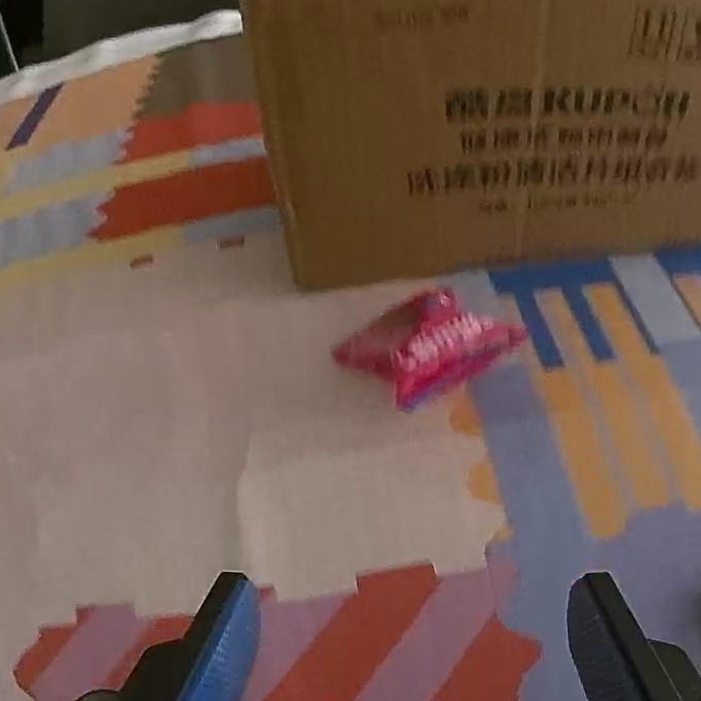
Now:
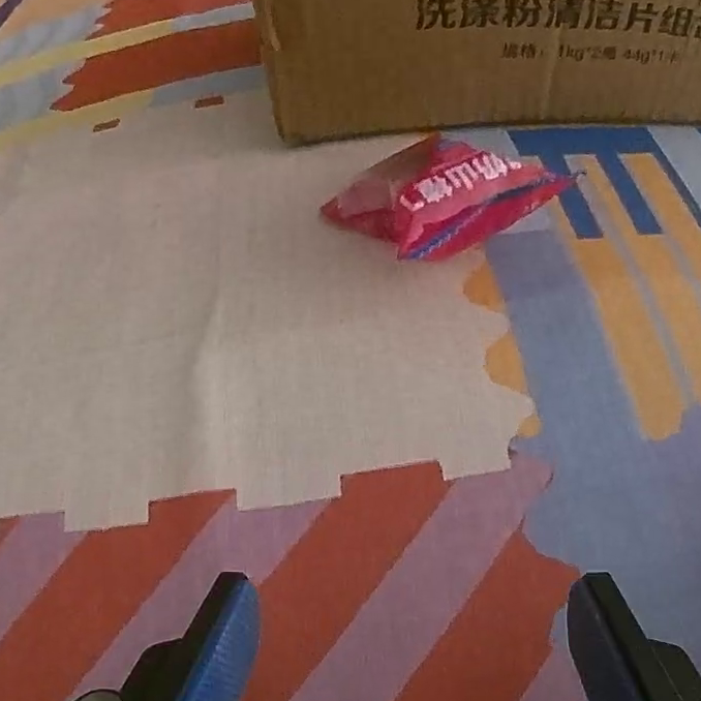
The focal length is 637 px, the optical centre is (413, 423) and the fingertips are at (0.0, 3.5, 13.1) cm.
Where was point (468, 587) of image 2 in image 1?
[453, 661]
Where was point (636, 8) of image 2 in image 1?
[592, 163]
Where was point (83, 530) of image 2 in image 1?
[150, 617]
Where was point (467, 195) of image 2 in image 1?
[449, 353]
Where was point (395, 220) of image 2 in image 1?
[393, 369]
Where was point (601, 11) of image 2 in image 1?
[561, 169]
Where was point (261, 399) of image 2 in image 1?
[290, 511]
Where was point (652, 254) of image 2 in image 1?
[606, 380]
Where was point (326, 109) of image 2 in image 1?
[332, 262]
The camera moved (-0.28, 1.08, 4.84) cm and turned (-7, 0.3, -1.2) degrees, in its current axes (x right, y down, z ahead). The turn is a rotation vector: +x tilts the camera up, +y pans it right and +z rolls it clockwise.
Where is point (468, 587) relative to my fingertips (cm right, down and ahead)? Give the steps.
Same point in image 1: (453, 661)
Lens distortion: small
With the camera's turn undone = (453, 661) rotated by (7, -0.3, 1.2) degrees = (444, 576)
Parallax in x = 444 - 468 = -24 px
Pixels from centre = 444 - 413 = 31 px
Depth = (focal length * move right - pixels from centre * move ahead) / parallax = (637 * (-0.28) - 31 * 4.84) / (-24) = (-178.36 - 150.04) / (-24) = -328.4 / (-24) = 13.7 cm
Right of the camera = (x - centre x) * depth / focal length = (468 - 413) * 13.7 / 637 = 1.2 cm
Down from the camera = (y - centre y) * depth / focal length = (587 - 423) * 13.7 / 637 = 3.5 cm
From the fingertips = (right, down, depth) - fingertips = (1.2, 3.5, 13.7) - (0.0, 3.5, 13.1) = (1.2, 0.0, 0.6) cm
Would the fingertips close on that exact spot? maybe
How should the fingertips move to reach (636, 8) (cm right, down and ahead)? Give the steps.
Same point in image 1: (592, 163)
Lens distortion: too large to triangulate
Depth by eye ≈ 18.0 cm
Right of the camera ≈ 7.9 cm
Down from the camera ≈ -14.6 cm
From the fingertips = (right, down, depth) - fingertips = (7.9, -14.6, 18.0) - (0.0, 3.5, 13.1) = (7.9, -18.1, 4.9) cm
Would the fingertips close on that exact spot? no
